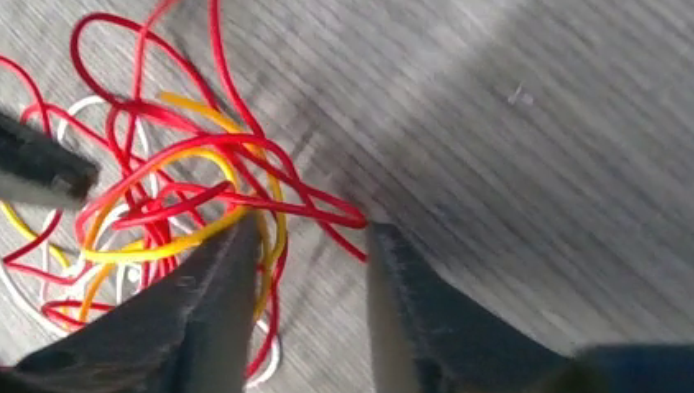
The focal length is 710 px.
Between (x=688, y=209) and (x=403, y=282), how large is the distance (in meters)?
0.05

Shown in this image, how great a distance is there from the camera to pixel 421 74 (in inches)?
5.36

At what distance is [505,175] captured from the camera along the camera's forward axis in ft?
0.44

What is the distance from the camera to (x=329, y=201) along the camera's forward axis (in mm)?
158

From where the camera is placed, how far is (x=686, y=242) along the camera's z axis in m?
0.12

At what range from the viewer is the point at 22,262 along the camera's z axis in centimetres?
24.6

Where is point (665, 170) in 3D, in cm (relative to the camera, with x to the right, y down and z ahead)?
(5.2, -0.4, 11.8)

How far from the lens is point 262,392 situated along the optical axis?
0.648 feet

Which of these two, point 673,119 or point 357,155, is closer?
point 673,119

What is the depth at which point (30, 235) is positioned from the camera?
23.5 centimetres

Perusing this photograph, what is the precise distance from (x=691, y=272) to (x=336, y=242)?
2.88 inches

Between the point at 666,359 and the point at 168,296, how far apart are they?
7.5 centimetres

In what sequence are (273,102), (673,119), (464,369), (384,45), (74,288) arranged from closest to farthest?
(464,369), (673,119), (384,45), (273,102), (74,288)

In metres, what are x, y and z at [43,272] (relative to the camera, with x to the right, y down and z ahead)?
(-0.103, 0.025, 0.239)

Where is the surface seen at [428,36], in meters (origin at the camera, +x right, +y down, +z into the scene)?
(0.015, -0.030, 0.132)

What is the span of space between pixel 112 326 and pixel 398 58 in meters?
0.08

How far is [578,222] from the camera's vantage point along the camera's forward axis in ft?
0.43

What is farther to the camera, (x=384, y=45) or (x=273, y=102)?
(x=273, y=102)

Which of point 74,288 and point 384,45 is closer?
point 384,45

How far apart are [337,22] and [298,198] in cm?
4.2

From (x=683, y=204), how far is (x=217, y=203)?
0.343 ft

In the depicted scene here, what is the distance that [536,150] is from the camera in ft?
0.42

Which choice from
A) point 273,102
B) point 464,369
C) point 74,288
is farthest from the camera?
point 74,288
